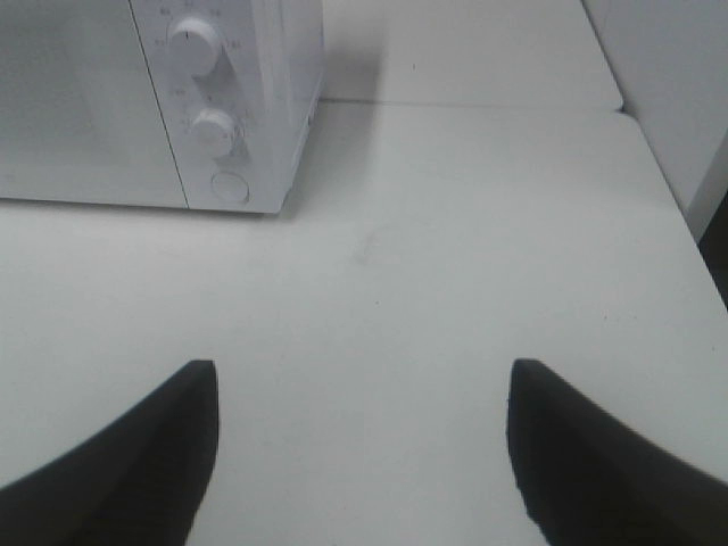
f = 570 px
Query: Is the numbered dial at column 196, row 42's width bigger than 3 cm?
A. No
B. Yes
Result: B. Yes
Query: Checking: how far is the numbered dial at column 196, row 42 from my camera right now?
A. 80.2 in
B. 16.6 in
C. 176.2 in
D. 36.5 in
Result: B. 16.6 in
